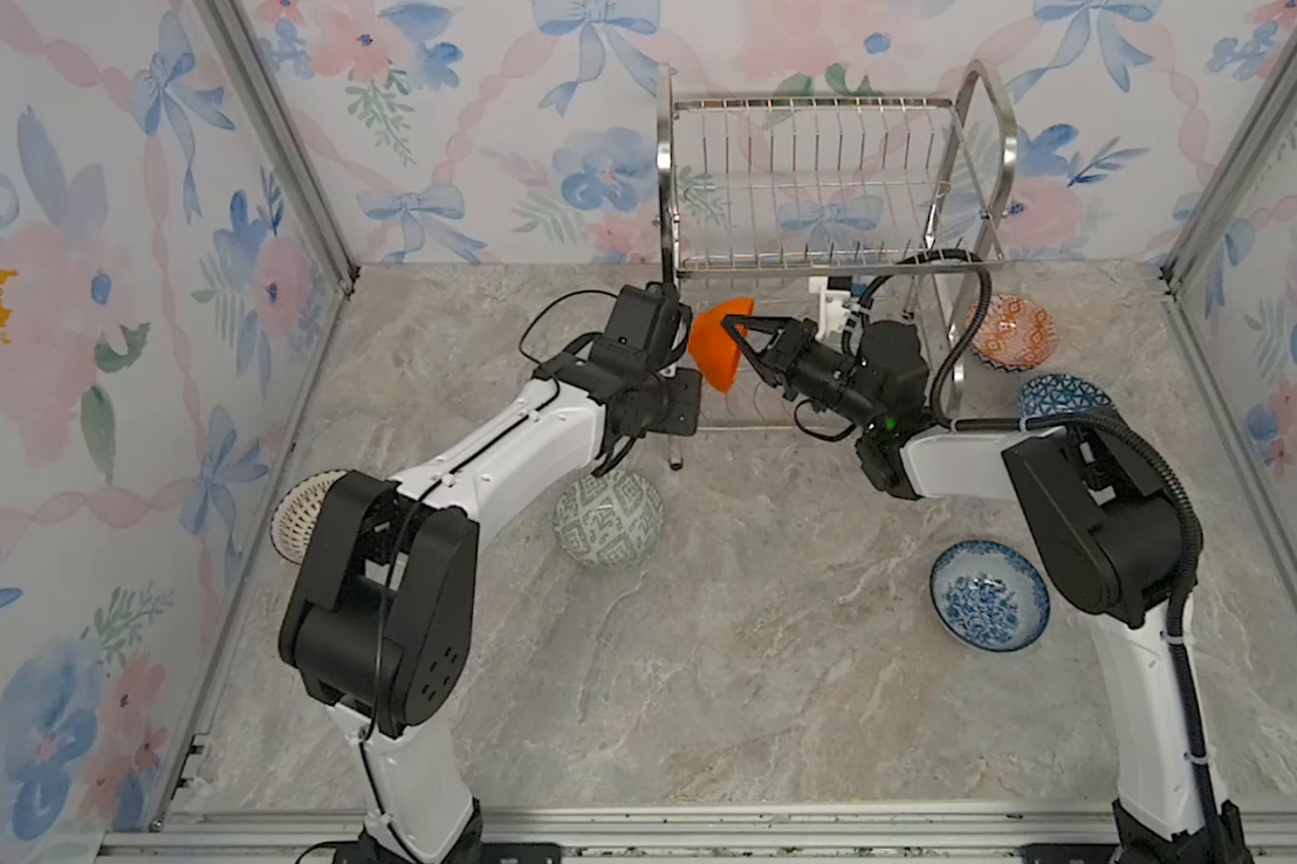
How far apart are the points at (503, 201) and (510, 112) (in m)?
0.149
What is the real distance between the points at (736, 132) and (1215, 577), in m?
0.750
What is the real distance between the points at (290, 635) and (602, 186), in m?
0.768
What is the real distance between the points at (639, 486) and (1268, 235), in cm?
82.8
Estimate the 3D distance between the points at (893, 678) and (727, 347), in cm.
37.7
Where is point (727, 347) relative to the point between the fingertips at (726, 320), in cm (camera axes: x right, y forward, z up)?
0.1, -1.2, -2.9
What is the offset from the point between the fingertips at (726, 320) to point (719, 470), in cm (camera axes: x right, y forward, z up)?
-0.7, 7.7, -17.2
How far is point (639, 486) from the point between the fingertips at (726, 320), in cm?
20.5
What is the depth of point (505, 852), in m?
0.772
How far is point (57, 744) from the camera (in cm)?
72.0
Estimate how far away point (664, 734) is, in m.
0.844
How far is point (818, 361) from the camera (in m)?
0.887
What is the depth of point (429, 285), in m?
1.211
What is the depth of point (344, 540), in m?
0.502
